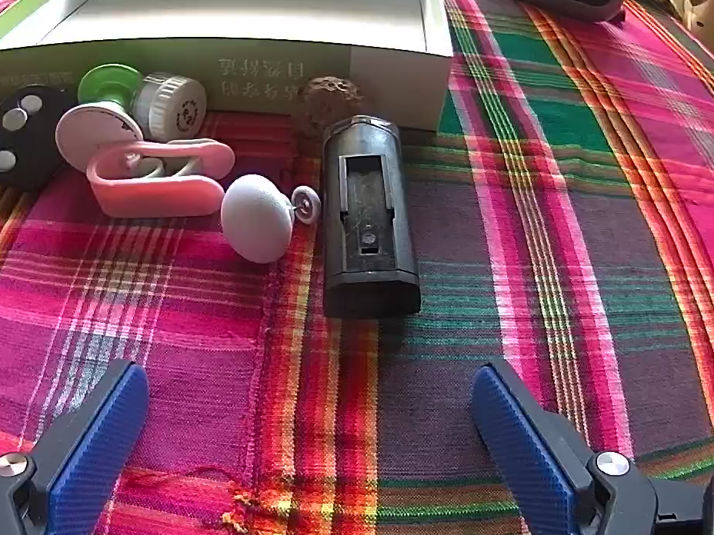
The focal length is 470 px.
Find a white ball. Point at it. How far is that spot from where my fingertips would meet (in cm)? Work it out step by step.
Where the fingertips would meet: pixel (309, 372), depth ≈ 12.9 cm
White ball: pixel (255, 214), depth ≈ 13.0 cm
Forward = object depth − fingertip depth = 13.0 − 12.9 = 0.1 cm
Right of the fingertips ≈ -1.5 cm
Down from the fingertips ≈ -4.4 cm
Straight-line distance = √(forward² + right² + down²) = √(0.1² + (-1.5)² + (-4.4)²) = 4.6 cm
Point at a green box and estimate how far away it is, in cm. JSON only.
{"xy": [251, 19], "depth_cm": 24.5}
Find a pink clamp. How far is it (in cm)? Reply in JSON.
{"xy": [191, 189], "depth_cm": 14.4}
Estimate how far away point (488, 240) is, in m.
0.148
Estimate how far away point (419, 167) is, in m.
0.168
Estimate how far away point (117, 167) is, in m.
0.152
